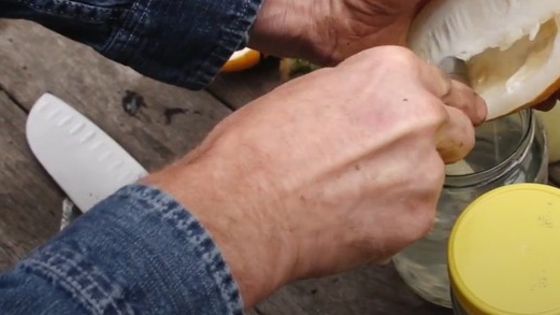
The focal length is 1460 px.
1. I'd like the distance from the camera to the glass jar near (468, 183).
77.5 centimetres
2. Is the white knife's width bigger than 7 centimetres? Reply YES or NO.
NO
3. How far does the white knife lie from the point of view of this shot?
90.6 centimetres
